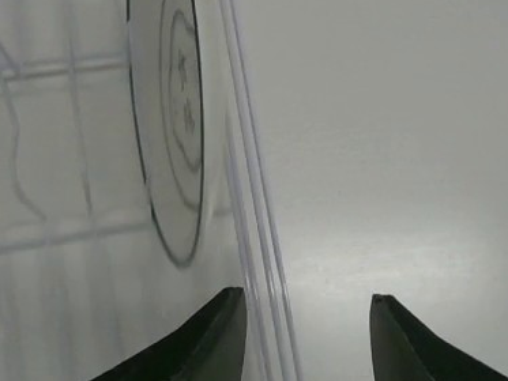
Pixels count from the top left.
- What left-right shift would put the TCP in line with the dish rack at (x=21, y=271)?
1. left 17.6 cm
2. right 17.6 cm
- 1
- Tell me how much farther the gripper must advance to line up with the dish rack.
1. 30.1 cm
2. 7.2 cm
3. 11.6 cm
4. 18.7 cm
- 3
